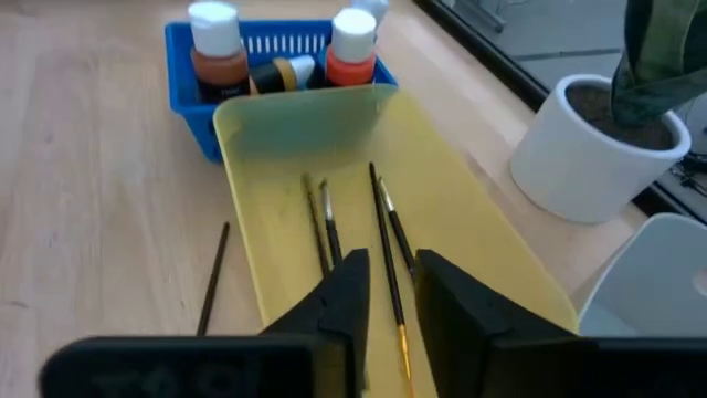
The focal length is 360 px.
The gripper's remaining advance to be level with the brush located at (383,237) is 122 millimeters.
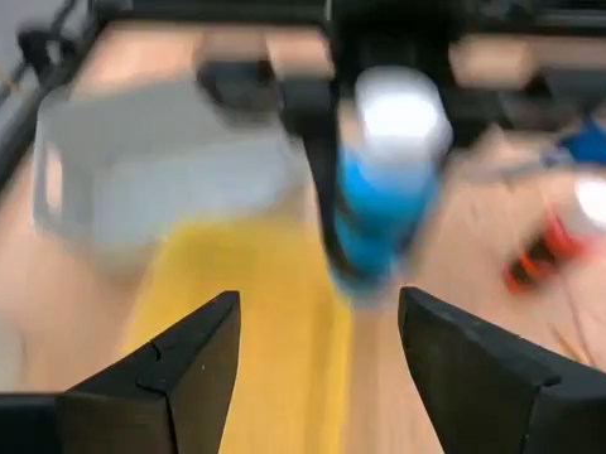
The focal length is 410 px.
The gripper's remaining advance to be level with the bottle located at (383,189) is 43 millimeters.
